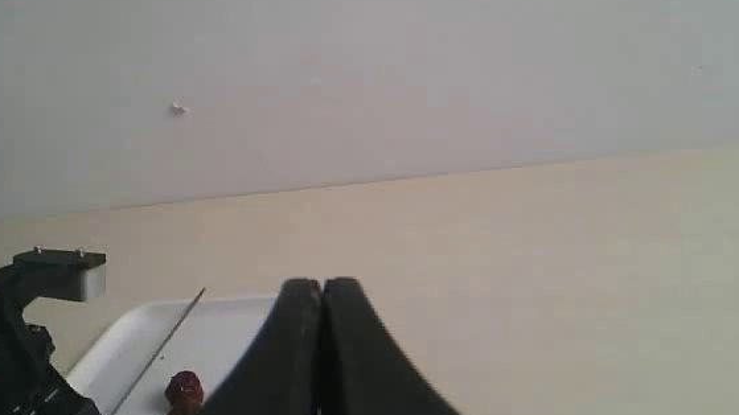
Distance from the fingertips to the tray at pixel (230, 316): 434 millimetres.
